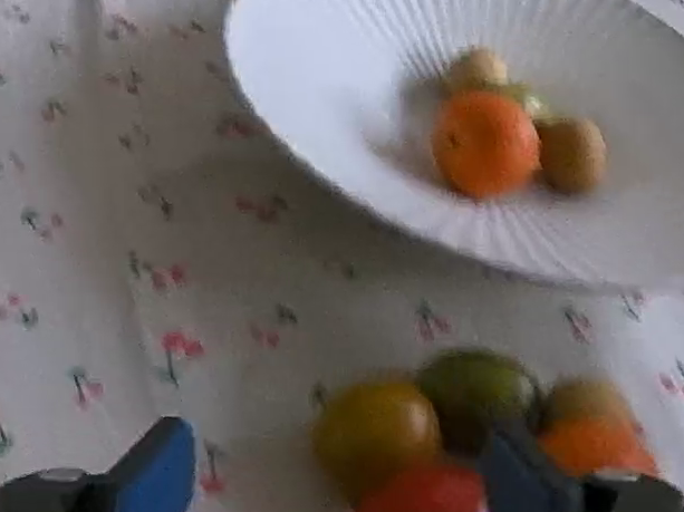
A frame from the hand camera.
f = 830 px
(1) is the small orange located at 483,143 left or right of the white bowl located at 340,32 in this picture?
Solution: right
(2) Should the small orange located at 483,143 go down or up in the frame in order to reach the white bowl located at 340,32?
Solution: up
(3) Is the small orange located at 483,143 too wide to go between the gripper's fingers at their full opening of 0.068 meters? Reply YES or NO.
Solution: NO
